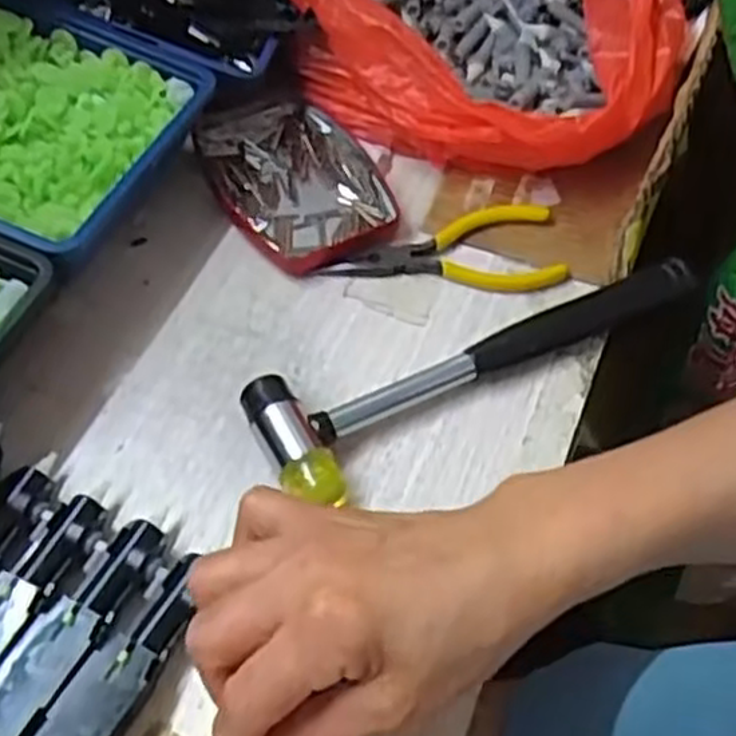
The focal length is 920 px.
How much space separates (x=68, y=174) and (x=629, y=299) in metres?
0.284

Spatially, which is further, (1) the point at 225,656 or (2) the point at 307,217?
(2) the point at 307,217

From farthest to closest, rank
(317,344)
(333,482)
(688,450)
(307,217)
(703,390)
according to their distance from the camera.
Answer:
(703,390) > (307,217) > (317,344) > (333,482) > (688,450)

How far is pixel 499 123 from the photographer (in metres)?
0.467

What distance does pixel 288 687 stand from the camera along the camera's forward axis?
27.5 cm

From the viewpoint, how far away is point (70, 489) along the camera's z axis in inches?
15.53

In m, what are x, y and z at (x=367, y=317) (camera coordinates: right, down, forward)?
(0.000, -0.025, 0.454)

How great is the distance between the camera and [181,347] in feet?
1.439

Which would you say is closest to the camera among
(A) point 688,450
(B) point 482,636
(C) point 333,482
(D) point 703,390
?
(B) point 482,636

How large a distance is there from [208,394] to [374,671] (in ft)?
0.602

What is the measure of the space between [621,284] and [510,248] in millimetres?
61

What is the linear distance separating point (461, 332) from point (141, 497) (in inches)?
6.50

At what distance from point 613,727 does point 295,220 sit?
29.9 cm

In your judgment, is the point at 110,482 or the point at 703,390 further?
the point at 703,390

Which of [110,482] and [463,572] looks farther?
[110,482]

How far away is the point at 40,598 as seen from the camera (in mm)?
348

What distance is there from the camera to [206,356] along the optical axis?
437mm

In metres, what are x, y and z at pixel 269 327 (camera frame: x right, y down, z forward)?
(-0.048, -0.020, 0.449)

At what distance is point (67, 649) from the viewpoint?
1.104ft

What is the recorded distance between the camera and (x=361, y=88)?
49.6 cm

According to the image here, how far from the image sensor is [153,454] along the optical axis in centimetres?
40.5

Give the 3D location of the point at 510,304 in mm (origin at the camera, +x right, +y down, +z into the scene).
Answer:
(72, -32, 459)

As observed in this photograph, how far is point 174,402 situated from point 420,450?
0.373 feet
